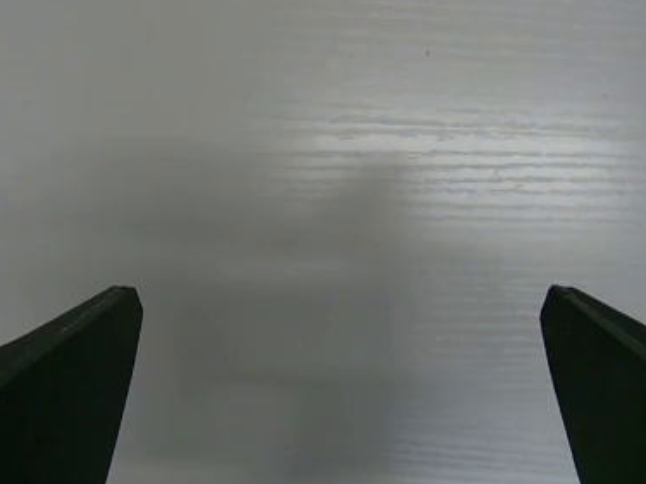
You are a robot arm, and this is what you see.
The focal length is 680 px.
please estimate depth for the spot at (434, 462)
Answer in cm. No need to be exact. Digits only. 24
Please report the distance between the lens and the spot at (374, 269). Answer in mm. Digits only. 237
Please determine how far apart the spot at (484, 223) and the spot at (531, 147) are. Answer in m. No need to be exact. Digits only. 0.03
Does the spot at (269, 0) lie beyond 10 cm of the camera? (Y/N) Y
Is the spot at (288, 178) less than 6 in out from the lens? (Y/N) N
